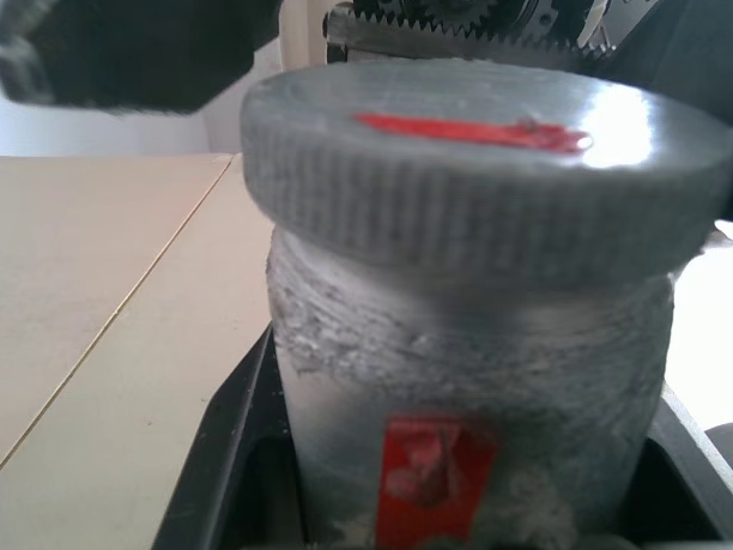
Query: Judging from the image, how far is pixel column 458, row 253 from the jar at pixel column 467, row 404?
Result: 0.020 metres
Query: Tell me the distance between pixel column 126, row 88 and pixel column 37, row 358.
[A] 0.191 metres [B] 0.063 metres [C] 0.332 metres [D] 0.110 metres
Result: [C]
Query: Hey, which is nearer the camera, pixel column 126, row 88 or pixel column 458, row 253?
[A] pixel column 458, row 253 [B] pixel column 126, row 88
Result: [A]
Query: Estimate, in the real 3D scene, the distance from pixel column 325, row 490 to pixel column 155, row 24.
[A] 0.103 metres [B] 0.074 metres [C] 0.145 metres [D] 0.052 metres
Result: [B]
